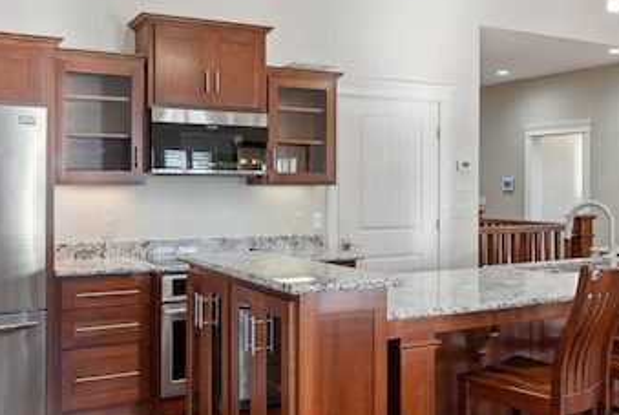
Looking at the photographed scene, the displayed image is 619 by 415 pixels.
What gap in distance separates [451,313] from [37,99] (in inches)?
102

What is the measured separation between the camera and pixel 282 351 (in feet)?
8.28

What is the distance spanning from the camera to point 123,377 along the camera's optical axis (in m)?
4.53

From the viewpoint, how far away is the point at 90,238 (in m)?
5.01

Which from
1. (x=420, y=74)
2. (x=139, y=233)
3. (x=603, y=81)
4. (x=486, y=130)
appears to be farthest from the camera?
(x=486, y=130)

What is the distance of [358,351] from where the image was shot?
254 centimetres

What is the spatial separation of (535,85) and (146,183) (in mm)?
5372

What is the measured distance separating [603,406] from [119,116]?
3.23 metres

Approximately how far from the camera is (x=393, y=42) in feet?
19.4

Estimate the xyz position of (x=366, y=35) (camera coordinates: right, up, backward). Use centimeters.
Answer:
(43, 130, -580)

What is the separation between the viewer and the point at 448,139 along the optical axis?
20.3 feet

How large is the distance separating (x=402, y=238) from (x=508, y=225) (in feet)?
4.02

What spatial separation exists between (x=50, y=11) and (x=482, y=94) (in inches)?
242

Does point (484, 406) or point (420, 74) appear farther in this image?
point (420, 74)

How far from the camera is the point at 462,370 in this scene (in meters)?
3.26

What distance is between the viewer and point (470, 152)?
630 cm

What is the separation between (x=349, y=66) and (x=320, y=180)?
97 cm

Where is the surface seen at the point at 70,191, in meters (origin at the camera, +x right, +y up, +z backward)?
(-1.45, 0.10, -4.95)

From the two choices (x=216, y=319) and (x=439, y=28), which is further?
(x=439, y=28)

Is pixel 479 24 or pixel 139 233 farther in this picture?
pixel 479 24

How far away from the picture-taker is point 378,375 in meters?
2.57

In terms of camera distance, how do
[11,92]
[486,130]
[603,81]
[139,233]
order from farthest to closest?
[486,130], [603,81], [139,233], [11,92]

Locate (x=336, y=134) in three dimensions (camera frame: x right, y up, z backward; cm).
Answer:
(21, 54, -566)
